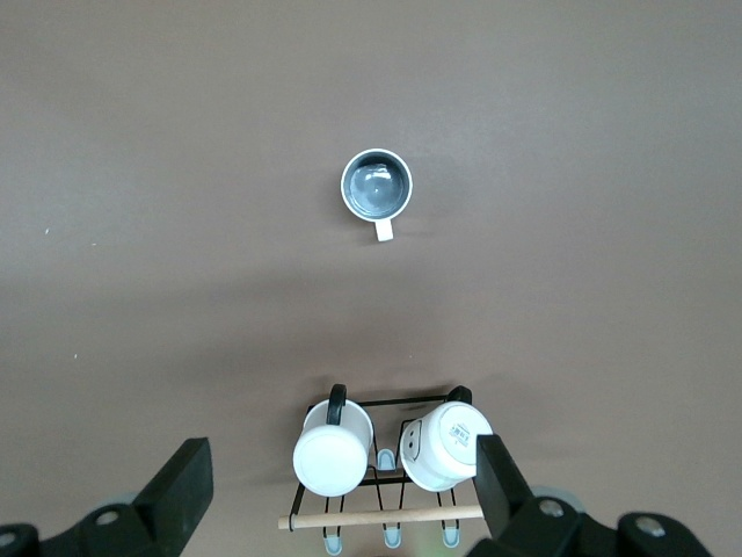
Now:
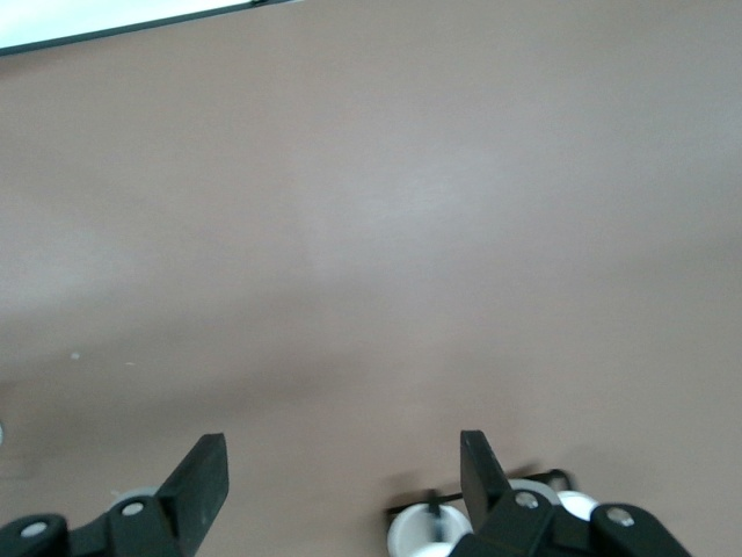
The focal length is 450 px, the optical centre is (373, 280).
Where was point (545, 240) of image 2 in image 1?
[482, 173]
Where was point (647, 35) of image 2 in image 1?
out of view
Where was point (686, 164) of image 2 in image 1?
[633, 112]
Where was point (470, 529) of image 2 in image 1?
[369, 424]
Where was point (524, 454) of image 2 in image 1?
[441, 374]
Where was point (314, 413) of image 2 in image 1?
[251, 311]
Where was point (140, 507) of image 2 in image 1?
on the gripper
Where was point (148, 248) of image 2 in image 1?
[112, 141]
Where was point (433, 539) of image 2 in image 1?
[329, 421]
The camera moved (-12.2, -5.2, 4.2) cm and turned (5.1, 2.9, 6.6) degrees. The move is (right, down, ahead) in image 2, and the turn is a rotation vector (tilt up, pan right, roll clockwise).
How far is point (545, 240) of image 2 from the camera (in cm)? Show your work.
In image 1: (482, 173)
Lens distortion: small
With the camera's turn undone = (482, 173) rotated by (-5.1, -2.9, -6.6) degrees = (446, 205)
Parallax in x = 446 − 545 = -99 px
Pixels from centre = 446 − 373 = 73 px
Depth = (focal length × move right − pixels from centre × move ahead) ÷ parallax = (450 × (-12.2) − 73 × 4.2) ÷ (-99) = (-5490 − 306.6) ÷ (-99) = -5796.6 ÷ (-99) = 58.6 cm
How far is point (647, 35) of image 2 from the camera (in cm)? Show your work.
In image 1: out of view, so can't triangulate
Estimated depth ≈ 56.6 cm
